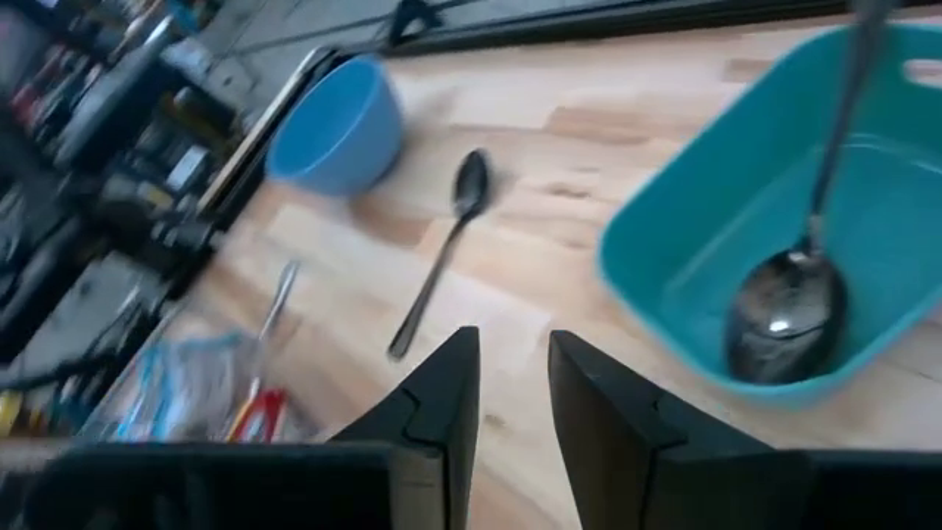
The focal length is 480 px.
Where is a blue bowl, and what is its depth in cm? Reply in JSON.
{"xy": [328, 119], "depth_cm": 51.5}
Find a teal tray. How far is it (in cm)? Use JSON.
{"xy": [714, 215], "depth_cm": 24.1}
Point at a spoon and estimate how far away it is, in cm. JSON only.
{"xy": [473, 181], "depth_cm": 36.7}
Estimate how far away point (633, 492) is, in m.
0.06
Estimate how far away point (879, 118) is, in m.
0.22
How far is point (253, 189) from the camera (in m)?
0.66
